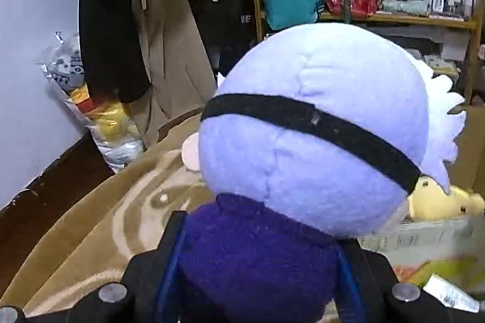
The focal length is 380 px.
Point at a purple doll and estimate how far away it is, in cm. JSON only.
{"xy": [319, 133], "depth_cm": 8.4}
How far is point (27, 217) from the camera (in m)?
1.01
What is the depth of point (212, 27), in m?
1.17
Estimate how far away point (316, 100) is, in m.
0.09
